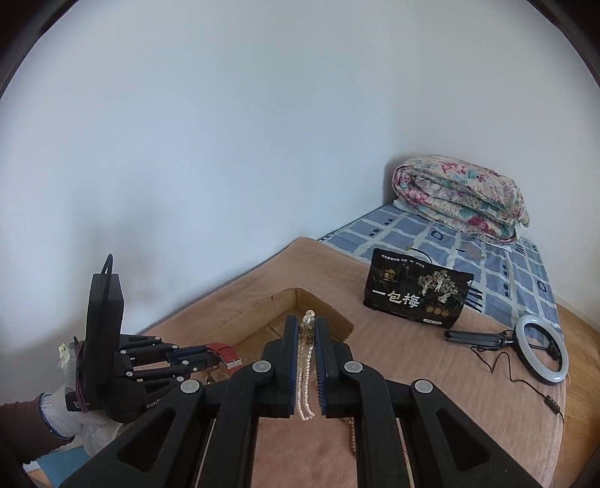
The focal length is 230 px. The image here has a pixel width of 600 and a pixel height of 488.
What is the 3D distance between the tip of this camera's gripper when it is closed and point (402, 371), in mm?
357

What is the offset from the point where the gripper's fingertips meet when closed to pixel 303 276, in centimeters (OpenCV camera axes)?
(0.4, 0.4, 49.3)

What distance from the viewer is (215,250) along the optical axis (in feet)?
1.774

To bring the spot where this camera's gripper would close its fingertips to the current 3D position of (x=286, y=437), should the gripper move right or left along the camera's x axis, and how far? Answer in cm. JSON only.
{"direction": "left", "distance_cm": 2.5}

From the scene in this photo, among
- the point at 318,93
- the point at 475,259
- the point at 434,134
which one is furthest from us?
the point at 434,134

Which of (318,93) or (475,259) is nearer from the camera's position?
(318,93)

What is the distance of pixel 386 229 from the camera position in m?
0.930

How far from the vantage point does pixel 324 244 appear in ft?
2.418

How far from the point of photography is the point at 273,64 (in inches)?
16.15

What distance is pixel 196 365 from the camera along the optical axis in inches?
8.01

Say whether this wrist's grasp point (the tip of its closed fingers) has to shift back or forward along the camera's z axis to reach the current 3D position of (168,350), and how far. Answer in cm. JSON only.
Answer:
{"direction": "forward", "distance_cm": 7.9}

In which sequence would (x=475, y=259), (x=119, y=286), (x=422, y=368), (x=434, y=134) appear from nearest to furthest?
(x=119, y=286) < (x=422, y=368) < (x=475, y=259) < (x=434, y=134)

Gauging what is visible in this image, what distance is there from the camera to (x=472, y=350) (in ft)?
1.284

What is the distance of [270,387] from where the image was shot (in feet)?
0.228

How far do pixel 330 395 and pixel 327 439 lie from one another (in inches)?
12.33

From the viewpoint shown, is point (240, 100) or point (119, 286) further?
point (240, 100)

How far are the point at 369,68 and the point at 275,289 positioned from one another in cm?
91.5

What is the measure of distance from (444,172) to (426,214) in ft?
0.789

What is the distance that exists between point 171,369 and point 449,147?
5.416ft

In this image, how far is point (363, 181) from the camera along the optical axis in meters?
0.938

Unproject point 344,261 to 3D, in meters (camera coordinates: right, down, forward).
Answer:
(0.125, 0.002, 0.675)

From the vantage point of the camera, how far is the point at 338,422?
0.300m

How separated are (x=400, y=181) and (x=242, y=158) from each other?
33.28 inches

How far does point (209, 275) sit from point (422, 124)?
151.0cm

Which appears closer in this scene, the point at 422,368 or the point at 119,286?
the point at 119,286

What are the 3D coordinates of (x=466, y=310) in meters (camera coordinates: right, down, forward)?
(0.438, 0.131, 0.489)

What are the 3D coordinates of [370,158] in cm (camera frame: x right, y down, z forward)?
(30.4, -44.9, 91.4)
